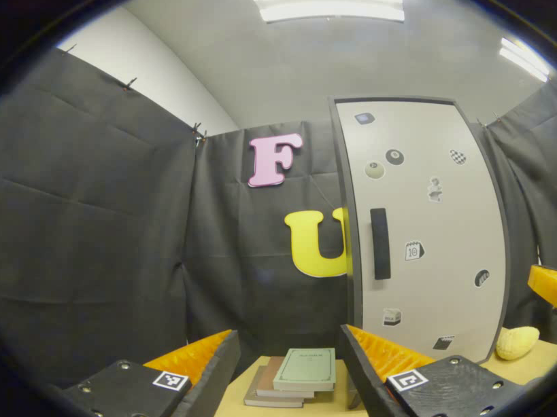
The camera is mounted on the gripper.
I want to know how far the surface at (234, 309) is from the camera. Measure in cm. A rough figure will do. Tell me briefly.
Somewhere near 100 centimeters.
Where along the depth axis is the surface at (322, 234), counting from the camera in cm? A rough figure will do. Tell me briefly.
98 centimeters, roughly.
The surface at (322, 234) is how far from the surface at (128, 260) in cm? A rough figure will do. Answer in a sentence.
That's roughly 91 centimeters.
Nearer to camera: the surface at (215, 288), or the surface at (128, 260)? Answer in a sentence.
I'd say the surface at (128, 260).
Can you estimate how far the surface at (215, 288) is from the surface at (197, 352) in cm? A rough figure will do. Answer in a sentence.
I get 108 centimeters.
